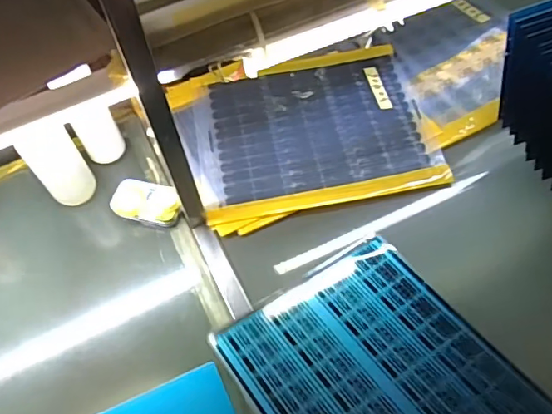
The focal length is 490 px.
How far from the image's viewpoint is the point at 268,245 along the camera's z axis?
3.207 feet

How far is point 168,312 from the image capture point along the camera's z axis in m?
0.671

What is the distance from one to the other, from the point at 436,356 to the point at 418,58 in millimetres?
535

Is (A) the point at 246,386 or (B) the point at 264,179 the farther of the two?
(B) the point at 264,179

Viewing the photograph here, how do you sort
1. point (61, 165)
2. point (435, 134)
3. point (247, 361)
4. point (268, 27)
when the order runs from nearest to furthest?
point (268, 27) → point (247, 361) → point (61, 165) → point (435, 134)

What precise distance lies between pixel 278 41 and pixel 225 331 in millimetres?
358

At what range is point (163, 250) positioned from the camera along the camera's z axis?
0.729 meters

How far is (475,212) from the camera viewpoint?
839 mm

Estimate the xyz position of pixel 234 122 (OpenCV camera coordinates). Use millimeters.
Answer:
(-72, -144, 858)

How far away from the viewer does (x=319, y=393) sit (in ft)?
1.881

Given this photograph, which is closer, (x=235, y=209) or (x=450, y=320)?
(x=450, y=320)

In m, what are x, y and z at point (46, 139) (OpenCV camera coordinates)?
(-0.332, -0.096, 0.704)

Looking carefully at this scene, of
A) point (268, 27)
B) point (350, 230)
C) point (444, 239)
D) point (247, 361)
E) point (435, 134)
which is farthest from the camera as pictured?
point (350, 230)

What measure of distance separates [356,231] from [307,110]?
280mm

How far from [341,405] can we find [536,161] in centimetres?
45.6

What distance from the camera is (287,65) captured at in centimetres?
90.5

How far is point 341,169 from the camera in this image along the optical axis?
2.572 ft

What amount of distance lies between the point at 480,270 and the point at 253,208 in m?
0.415

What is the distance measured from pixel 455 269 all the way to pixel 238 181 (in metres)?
0.427

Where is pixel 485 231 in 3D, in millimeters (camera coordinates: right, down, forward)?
(350, 43, 834)

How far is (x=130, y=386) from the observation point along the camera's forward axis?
0.648m

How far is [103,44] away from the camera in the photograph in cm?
52.9

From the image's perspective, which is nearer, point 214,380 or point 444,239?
point 214,380
